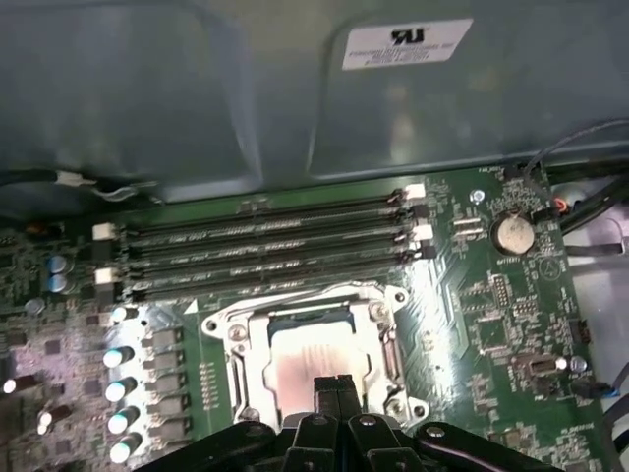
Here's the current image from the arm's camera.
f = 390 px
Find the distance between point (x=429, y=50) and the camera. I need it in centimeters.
10.2 centimeters.
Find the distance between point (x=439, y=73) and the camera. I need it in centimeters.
11.4 centimeters.
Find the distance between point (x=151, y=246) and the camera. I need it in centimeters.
19.0 centimeters.
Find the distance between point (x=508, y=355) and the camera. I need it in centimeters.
19.8 centimeters.
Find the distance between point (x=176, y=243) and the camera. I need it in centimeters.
19.2 centimeters.
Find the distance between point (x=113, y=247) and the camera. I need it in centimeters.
17.8 centimeters.
